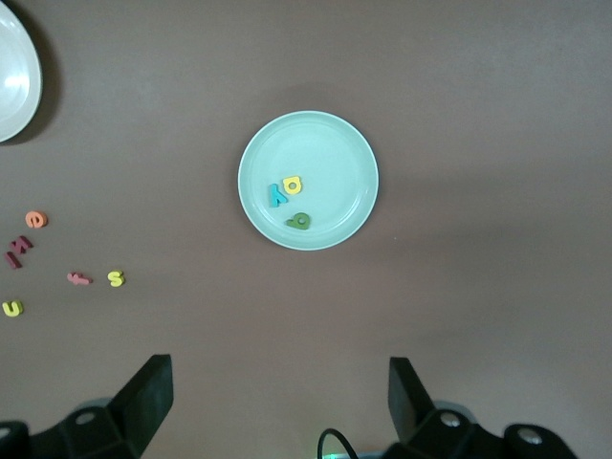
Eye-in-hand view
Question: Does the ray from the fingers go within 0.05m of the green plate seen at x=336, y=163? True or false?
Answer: false

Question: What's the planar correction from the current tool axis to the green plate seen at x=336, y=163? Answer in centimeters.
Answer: right by 5.4, up by 11.4

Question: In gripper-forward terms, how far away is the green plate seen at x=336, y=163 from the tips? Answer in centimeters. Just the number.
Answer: 38.6

